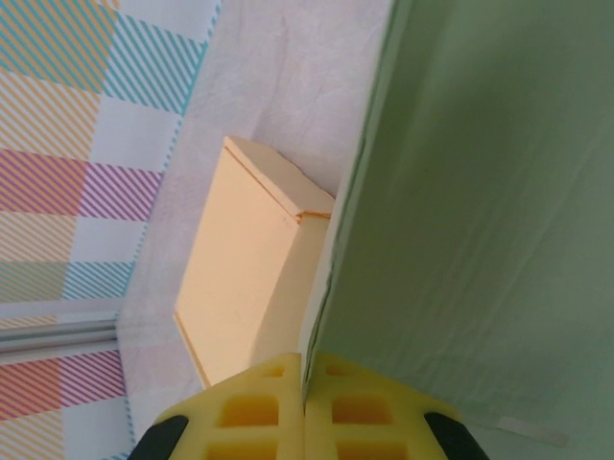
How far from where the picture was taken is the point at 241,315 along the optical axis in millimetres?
221

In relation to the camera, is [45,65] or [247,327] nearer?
[247,327]

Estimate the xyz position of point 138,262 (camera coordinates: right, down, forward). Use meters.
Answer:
(-0.230, 0.044, 0.530)

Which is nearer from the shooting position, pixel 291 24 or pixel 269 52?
pixel 291 24

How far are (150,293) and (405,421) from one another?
0.473 meters

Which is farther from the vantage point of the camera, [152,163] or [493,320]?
[152,163]

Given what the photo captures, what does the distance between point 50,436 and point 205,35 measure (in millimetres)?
571

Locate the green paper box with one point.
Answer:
(480, 192)

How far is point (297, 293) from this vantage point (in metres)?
0.204

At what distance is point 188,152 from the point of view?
1.326 ft

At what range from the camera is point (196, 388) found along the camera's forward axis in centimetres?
36.2

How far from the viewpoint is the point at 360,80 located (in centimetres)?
21.2

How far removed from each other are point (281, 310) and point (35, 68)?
35.2cm

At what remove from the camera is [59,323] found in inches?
24.12

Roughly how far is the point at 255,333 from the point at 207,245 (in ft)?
0.261

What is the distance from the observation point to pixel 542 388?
0.406 feet

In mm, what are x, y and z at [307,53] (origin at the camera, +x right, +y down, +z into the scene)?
(4, -119, 251)

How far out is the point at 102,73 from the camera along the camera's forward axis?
0.388 metres
